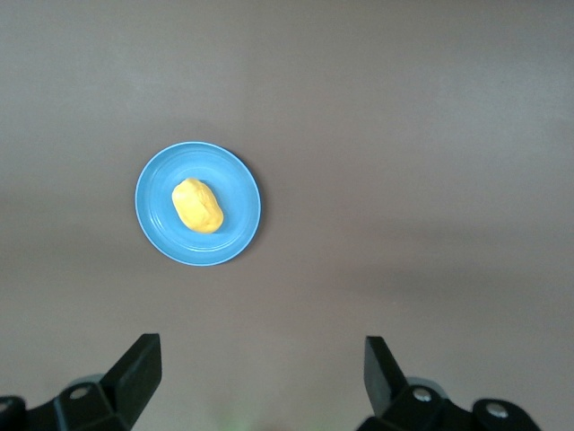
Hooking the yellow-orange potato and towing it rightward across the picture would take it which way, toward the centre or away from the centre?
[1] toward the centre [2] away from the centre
1
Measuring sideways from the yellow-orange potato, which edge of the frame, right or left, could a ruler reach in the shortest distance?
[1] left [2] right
1
